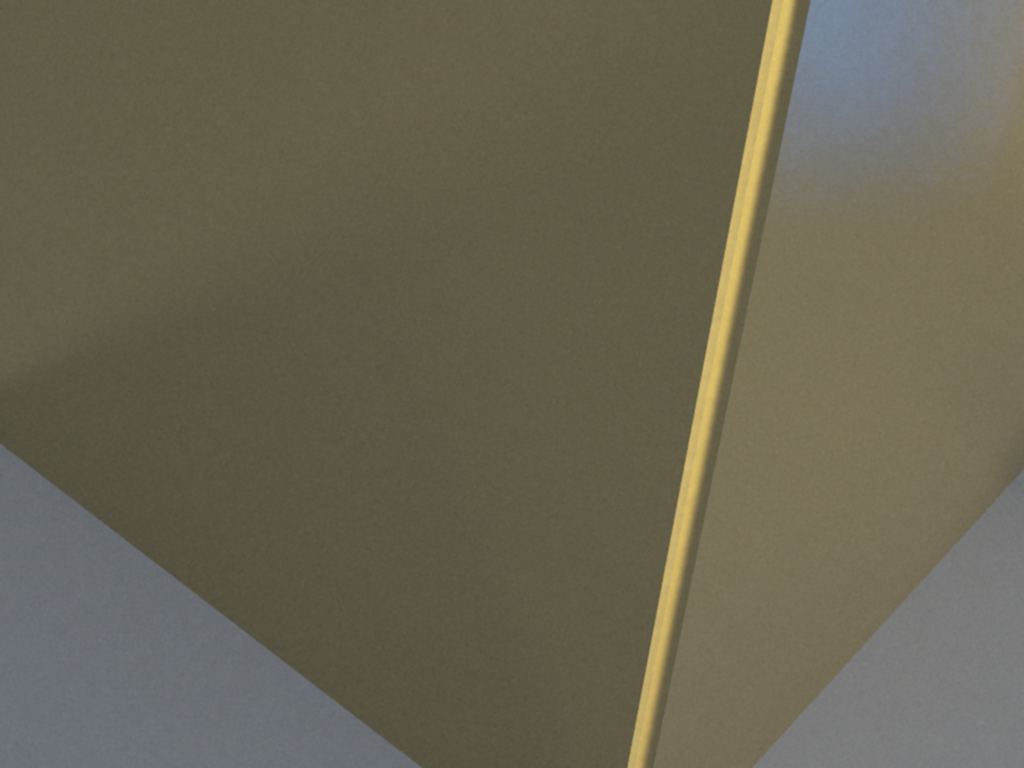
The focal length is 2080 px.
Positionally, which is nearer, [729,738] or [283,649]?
[729,738]

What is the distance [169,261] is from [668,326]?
0.535 feet

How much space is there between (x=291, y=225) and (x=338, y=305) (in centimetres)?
2.1

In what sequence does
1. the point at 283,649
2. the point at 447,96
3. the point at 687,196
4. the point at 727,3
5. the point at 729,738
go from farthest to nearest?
the point at 283,649
the point at 729,738
the point at 447,96
the point at 687,196
the point at 727,3

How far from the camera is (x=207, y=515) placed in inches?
22.79

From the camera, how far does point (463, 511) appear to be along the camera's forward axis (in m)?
0.49

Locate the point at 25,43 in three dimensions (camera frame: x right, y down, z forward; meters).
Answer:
(-0.118, -0.082, 0.503)

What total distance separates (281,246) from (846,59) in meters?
0.16

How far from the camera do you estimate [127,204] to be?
0.51m

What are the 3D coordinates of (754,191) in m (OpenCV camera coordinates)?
(0.043, -0.034, 0.370)

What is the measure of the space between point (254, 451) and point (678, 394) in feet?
0.54

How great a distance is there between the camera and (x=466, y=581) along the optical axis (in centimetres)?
50.5

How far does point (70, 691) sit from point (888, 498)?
234 millimetres

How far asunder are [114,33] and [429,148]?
97 millimetres

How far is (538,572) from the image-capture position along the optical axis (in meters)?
0.48

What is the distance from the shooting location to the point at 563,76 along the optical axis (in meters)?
0.38

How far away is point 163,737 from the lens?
1.897 feet

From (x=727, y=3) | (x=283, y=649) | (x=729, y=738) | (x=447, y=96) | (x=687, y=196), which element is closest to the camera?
(x=727, y=3)

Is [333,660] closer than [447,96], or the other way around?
[447,96]

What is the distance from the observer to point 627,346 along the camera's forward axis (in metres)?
0.41

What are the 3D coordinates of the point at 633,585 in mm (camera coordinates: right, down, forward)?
(27, 44, 458)

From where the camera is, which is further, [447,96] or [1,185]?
[1,185]

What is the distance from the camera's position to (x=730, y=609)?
484 millimetres
